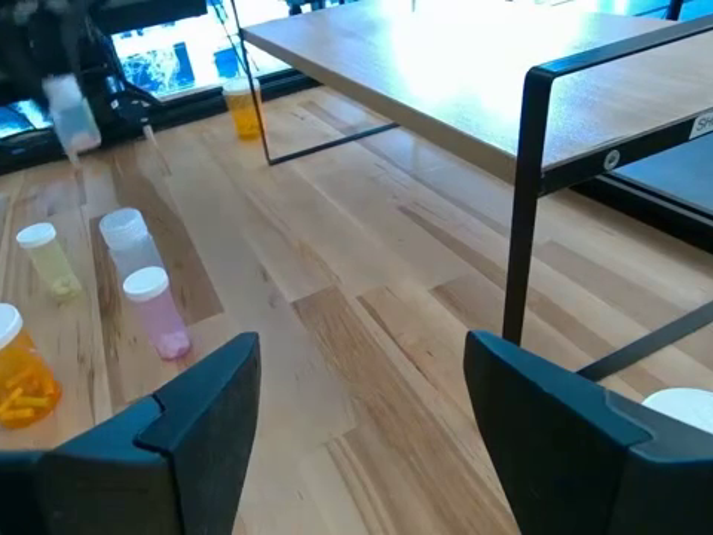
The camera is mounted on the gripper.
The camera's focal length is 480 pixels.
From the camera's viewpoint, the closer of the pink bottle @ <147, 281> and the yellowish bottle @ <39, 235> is the pink bottle.
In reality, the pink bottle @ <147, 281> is two centimetres wide.
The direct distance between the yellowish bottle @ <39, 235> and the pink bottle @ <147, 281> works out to thirteen centimetres.
